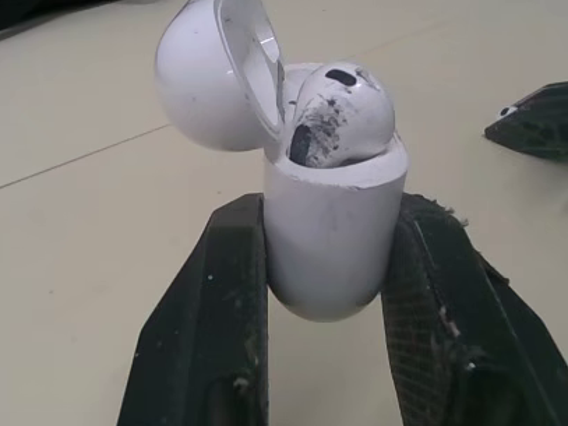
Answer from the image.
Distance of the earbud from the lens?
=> Roughly 2.8 inches.
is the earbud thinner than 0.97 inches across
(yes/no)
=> yes
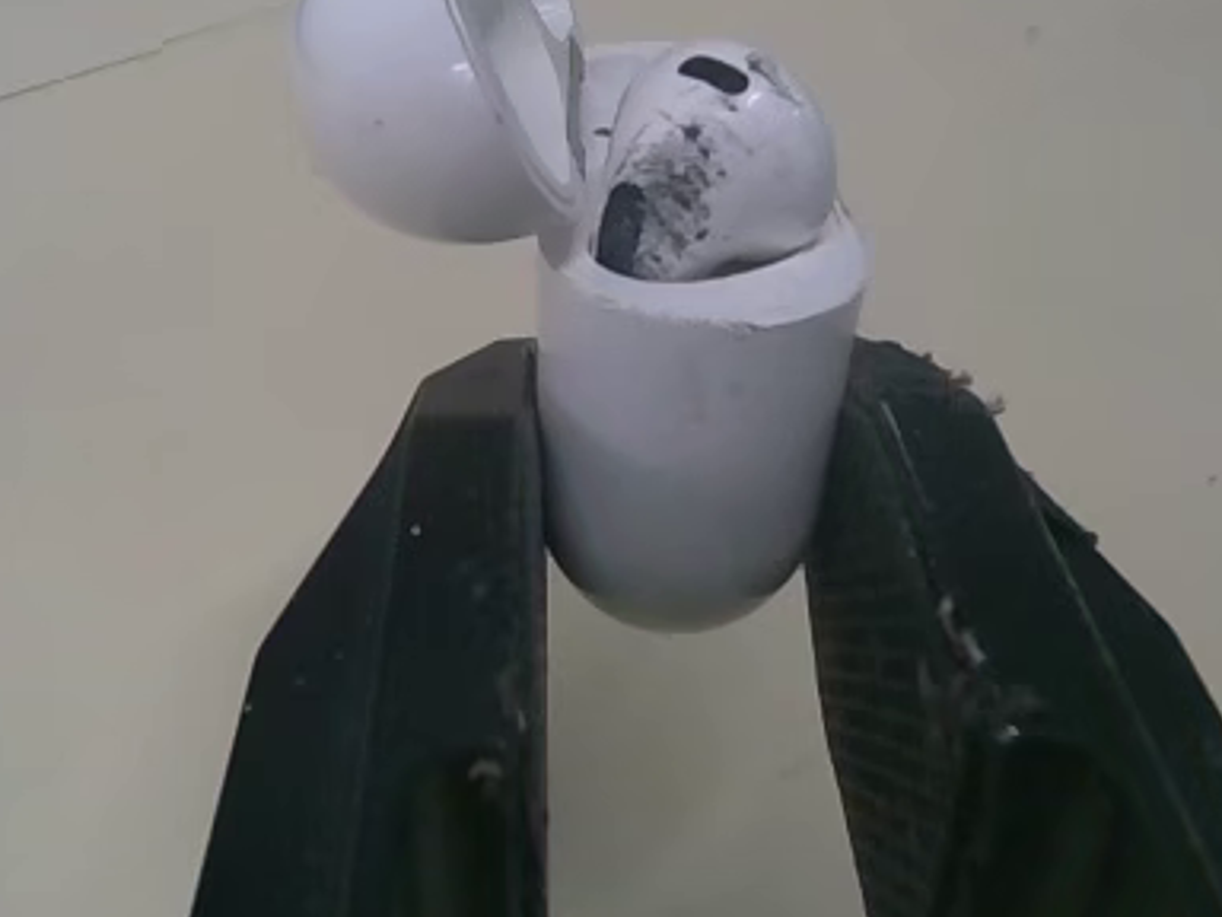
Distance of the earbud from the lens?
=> Roughly 2.8 inches.
